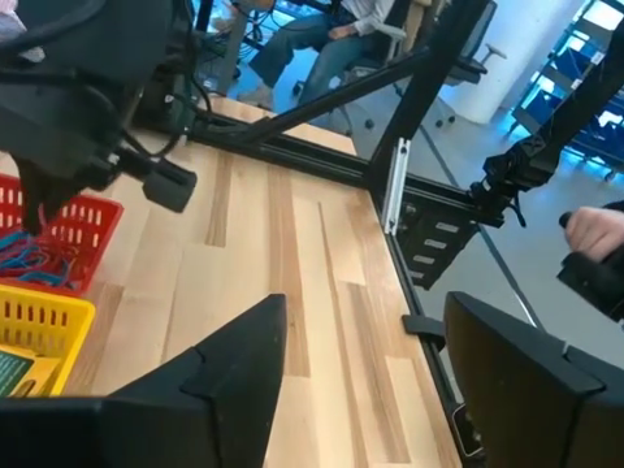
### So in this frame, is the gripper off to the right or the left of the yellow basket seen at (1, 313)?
Right.

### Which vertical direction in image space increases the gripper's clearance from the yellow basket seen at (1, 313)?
Up.

